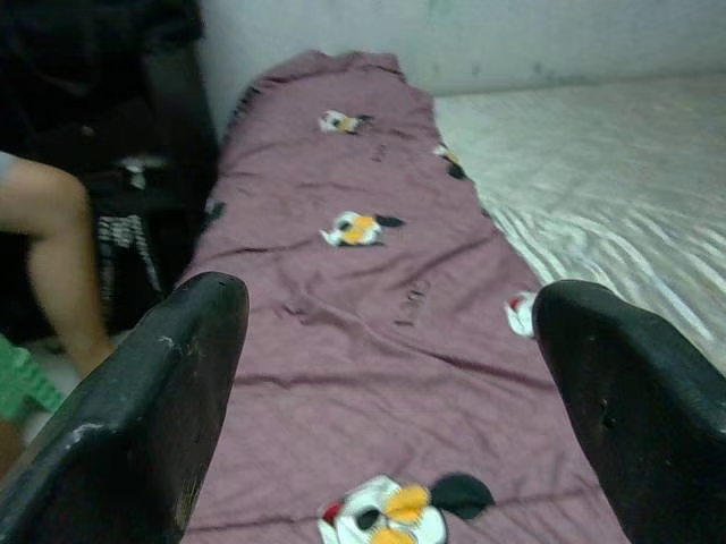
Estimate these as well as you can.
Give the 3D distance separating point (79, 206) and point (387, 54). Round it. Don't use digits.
eighty-six centimetres
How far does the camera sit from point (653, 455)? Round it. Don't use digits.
six centimetres
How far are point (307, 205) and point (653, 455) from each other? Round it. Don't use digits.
seventy-seven centimetres
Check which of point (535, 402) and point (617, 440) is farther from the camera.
point (535, 402)
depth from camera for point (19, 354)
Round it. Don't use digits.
ninety-three centimetres
